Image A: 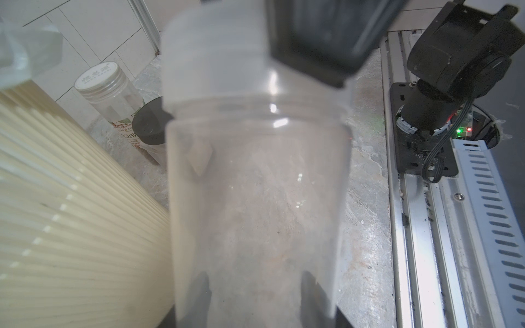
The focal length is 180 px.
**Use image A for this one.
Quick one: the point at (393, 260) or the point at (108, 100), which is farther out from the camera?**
The point at (108, 100).

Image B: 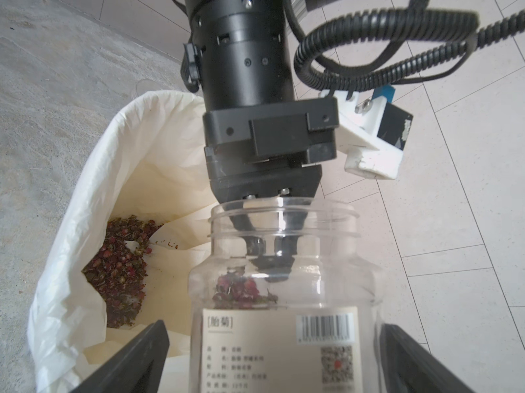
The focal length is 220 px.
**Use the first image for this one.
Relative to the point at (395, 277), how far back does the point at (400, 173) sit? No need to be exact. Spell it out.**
Seven centimetres.

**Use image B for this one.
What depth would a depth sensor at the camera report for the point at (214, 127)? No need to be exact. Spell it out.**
Eleven centimetres.

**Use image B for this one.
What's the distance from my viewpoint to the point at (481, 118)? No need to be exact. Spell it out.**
Thirty-six centimetres.

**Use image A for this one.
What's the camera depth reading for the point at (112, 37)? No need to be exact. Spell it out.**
Fifty-six centimetres.

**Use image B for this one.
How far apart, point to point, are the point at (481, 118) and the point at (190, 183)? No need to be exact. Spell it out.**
Forty-nine centimetres.

